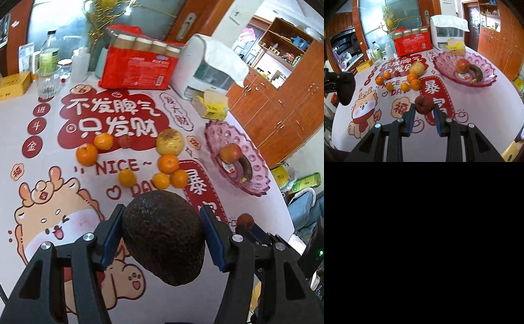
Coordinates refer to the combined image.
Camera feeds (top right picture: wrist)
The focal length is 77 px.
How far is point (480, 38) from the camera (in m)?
1.348
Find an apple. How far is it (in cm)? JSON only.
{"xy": [462, 67], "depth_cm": 28.3}
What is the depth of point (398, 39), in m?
0.457
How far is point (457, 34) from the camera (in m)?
0.464
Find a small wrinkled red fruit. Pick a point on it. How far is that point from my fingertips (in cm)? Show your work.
Where the fingertips would meet: pixel (424, 106), depth: about 12.9 cm
Small wrinkled red fruit: pixel (424, 104), depth: about 10.9 cm
Ahead = object depth - fingertip depth = 10.9 - 12.9 = -2.0 cm
Right of the fingertips: about -0.1 cm
Down from the fingertips: about -1.0 cm
Straight-line distance = sqrt(ahead^2 + right^2 + down^2) = sqrt((-2.0)^2 + (-0.1)^2 + (-1.0)^2) = 2.2 cm
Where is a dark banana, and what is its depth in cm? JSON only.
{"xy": [477, 73], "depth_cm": 25.1}
